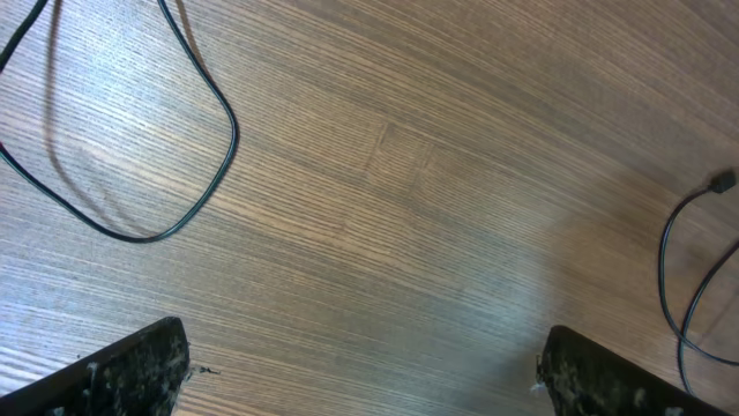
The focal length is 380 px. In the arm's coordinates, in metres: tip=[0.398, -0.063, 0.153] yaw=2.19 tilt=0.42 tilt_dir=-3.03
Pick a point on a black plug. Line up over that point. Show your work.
Black plug: pixel (722, 184)
Going straight down, the gripper lands at: (317, 237)
Error right in the image ≈ 0.352 m
Error up in the image ≈ 0.037 m
Image right, in the arm's axes = (cos(yaw), sin(yaw)) = (cos(2.19), sin(2.19)) = (-0.580, 0.814)
Image up, in the arm's axes = (-sin(yaw), cos(yaw)) = (-0.814, -0.580)
Move = error right * image right + error up * image up = 0.352 * (-0.580, 0.814) + 0.037 * (-0.814, -0.580) = (-0.234, 0.265) m
Target = tip + move = (0.398, -0.063) + (-0.234, 0.265) = (0.164, 0.202) m
Length of the move = sqrt((-0.234)^2 + 0.265^2) = 0.354 m
Lined up before moving (within 0.02 m)? 0.354 >= 0.02, so no
